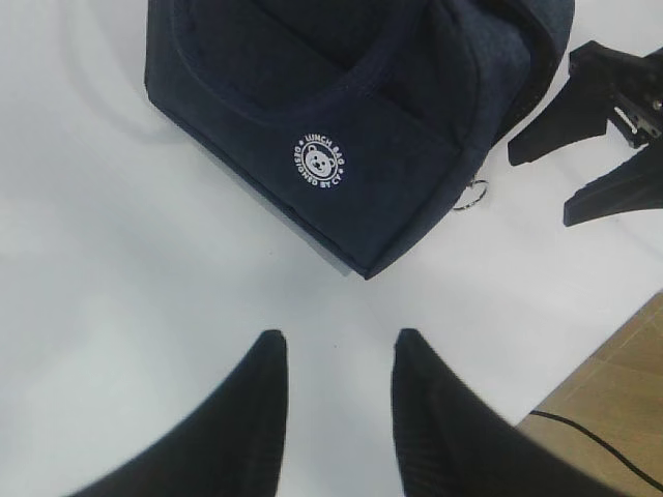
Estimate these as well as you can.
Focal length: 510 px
Prompt: Tell me which of point (x=411, y=54) and point (x=361, y=476) sits nearer to the lens.
Response: point (x=411, y=54)

Prompt: Estimate how far point (x=70, y=337) lies from point (x=466, y=276) in the physical scene. (Unit: cm)
Response: 26.9

Prompt: Is point (x=416, y=304) further away from the camera than point (x=70, y=337)? (Y/N)
Response: Y

Prompt: Estimate how far from the lens point (x=350, y=275) is. (Unit: cm)
Response: 36.2

Prompt: Is distance camera to point (x=466, y=276) smaller than 90 centimeters? (Y/N)
Response: Y

